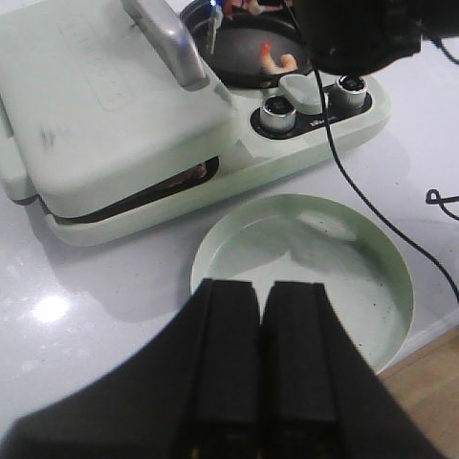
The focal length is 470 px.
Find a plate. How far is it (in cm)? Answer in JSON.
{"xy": [299, 238], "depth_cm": 43.5}
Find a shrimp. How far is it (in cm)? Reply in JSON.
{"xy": [289, 64], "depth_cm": 50.9}
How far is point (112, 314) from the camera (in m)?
0.382
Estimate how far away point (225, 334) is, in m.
0.091
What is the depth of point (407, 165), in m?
0.510
